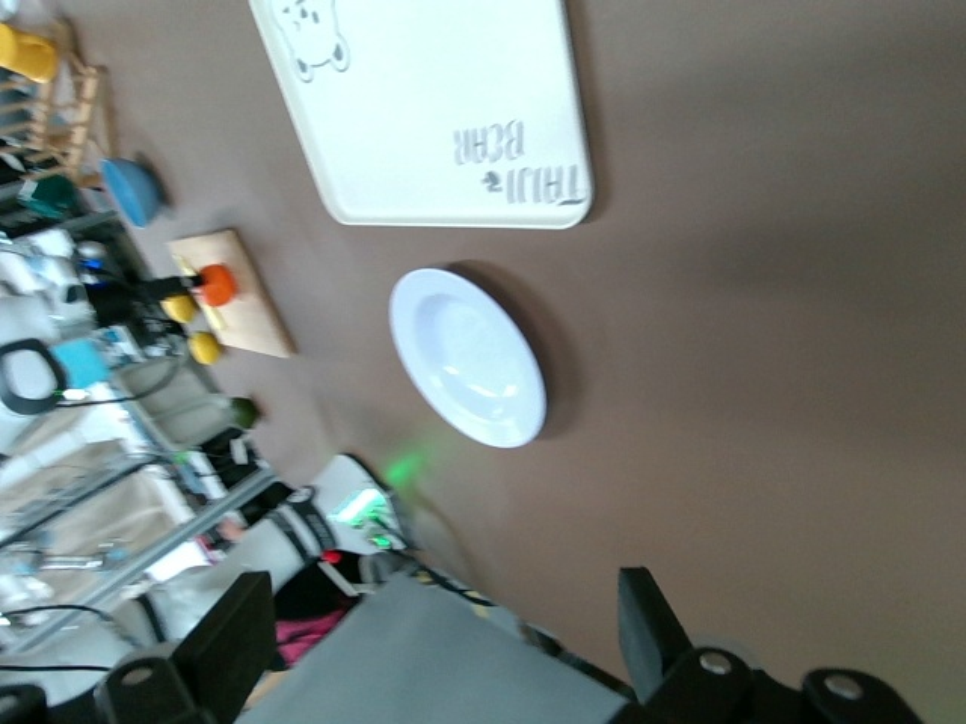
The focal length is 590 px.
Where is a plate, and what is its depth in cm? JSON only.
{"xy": [468, 358], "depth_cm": 66.1}
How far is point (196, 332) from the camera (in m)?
1.40
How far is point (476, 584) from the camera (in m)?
1.01
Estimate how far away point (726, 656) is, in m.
0.10
